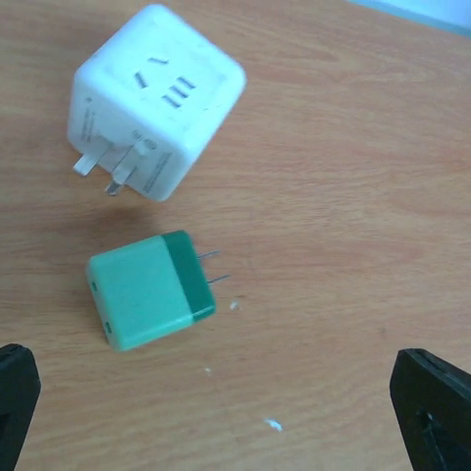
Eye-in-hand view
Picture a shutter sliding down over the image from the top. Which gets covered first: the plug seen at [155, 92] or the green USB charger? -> the plug
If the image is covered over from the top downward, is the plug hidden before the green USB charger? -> yes
